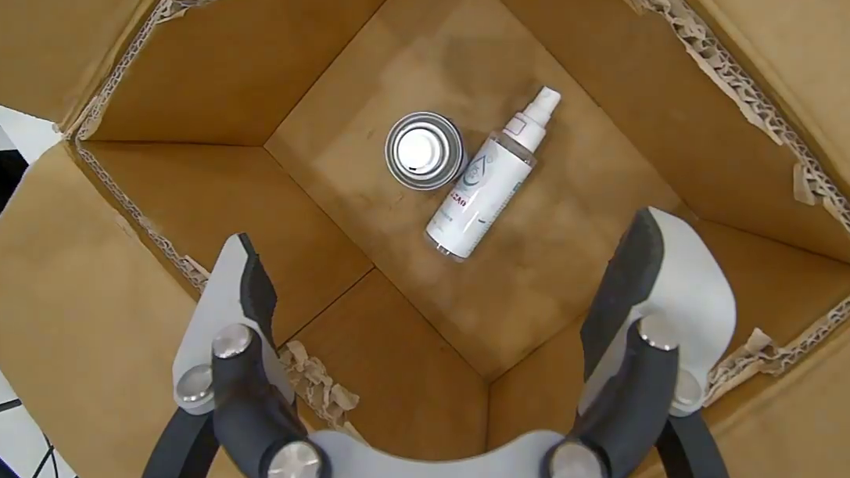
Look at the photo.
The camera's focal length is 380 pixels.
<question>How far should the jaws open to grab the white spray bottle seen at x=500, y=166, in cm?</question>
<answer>3.9 cm</answer>
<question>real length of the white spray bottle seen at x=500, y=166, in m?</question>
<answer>0.141 m</answer>
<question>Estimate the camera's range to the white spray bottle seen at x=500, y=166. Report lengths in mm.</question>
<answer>266 mm</answer>
